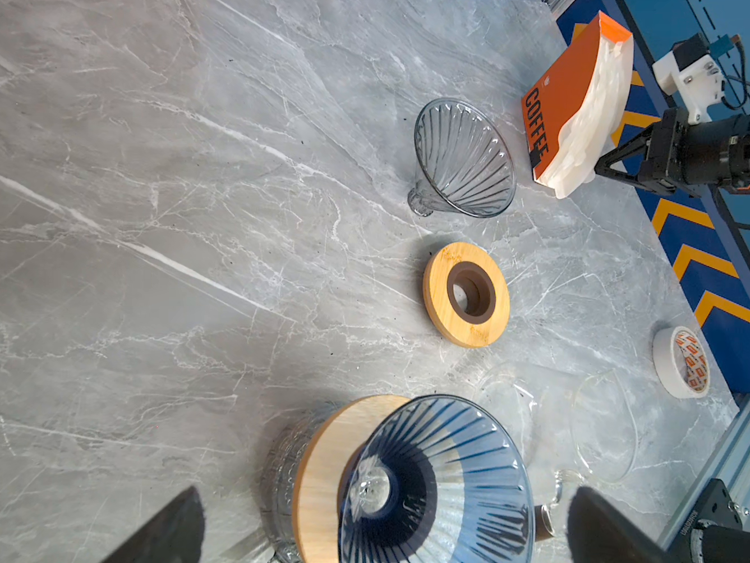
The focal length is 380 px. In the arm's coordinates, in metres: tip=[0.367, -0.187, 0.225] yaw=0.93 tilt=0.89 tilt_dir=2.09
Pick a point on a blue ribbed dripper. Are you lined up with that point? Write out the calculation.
Blue ribbed dripper: at (437, 512)
Spot straight below the gripper: (256, 460)
Offset right in the picture: about 0.081 m
Offset up in the picture: about -0.022 m
Picture right, in the arm's axes = (cos(yaw), sin(yaw)) = (cos(0.93), sin(0.93)) = (0.598, 0.802)
Picture up, in the arm's axes = (-sin(yaw), cos(yaw)) = (-0.802, 0.598)
Move = offset right * picture right + offset up * picture up = 0.081 * (0.598, 0.802) + (-0.022) * (-0.802, 0.598) = (0.066, 0.052) m
Target = tip + move = (0.367, -0.187) + (0.066, 0.052) = (0.433, -0.135) m
Length of the move = sqrt(0.066^2 + 0.052^2) = 0.084 m
Lined up (within 0.02 m)? 0.084 >= 0.02, so no
